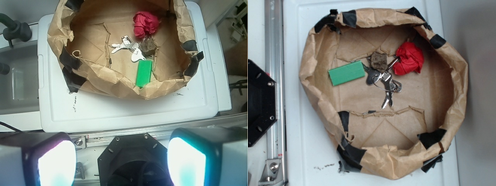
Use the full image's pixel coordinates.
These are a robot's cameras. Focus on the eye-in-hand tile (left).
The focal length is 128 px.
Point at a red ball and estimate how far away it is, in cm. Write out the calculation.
Location: (145, 23)
Opposite edges: (146, 11), (146, 35)
Size in pixels = 35 - 11 = 24 px
Real size ≈ 5.1 cm
Distance = focal length × real size / size in pixels = 128 × 5.1 / 24 = 27.2 cm
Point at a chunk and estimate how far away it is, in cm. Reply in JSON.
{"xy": [147, 46], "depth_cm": 26.6}
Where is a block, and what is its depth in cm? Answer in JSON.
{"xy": [143, 73], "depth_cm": 27.7}
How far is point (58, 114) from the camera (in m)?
0.281
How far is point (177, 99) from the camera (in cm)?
27.8
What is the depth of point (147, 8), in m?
0.280
